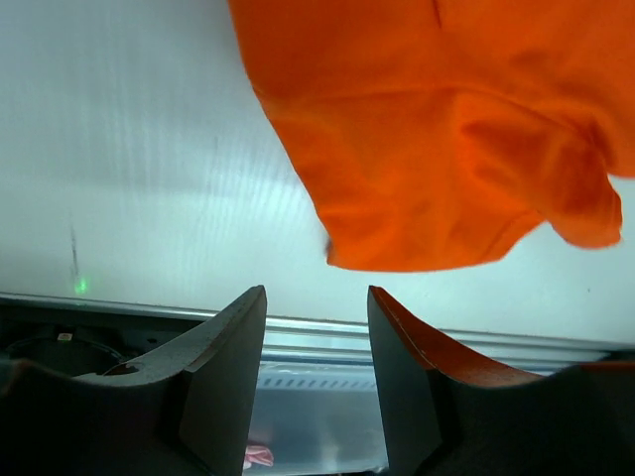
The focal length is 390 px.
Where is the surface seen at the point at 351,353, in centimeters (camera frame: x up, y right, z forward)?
(-9.0, 3.6, 33.8)

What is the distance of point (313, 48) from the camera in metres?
0.122

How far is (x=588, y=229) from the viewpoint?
169 mm

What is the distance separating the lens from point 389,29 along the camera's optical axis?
0.122 metres

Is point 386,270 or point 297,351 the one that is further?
point 297,351

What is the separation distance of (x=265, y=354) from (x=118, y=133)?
222mm

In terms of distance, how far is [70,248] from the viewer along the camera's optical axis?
0.204 meters

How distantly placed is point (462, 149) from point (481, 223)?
0.056m

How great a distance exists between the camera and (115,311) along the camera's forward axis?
0.844 ft

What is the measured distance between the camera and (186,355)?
0.081 m

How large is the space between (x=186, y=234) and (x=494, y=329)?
0.261m

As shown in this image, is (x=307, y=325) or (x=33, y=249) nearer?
(x=33, y=249)

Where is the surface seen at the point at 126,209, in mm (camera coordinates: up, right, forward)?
(19, -88, 186)

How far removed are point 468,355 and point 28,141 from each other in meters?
0.173

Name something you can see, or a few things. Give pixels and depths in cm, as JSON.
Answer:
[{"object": "sleeve", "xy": [556, 178], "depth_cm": 16.5}]

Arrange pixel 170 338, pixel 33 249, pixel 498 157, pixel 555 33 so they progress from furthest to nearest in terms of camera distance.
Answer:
1. pixel 170 338
2. pixel 33 249
3. pixel 498 157
4. pixel 555 33

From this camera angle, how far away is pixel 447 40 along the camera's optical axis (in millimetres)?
128

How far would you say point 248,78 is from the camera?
0.127m
